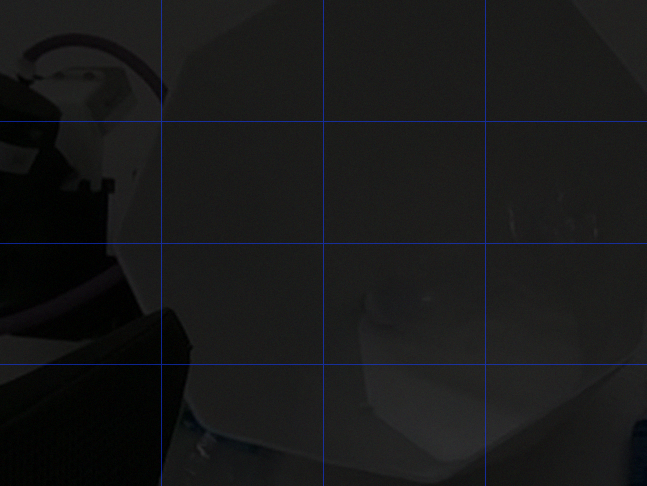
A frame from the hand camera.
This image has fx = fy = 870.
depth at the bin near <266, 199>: 44.6 centimetres
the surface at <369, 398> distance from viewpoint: 59.8 centimetres
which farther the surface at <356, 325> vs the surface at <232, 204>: The surface at <356, 325>
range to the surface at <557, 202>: 46.2 centimetres
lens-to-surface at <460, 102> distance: 43.2 centimetres
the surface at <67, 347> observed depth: 67.1 centimetres
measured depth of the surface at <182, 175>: 38.6 centimetres
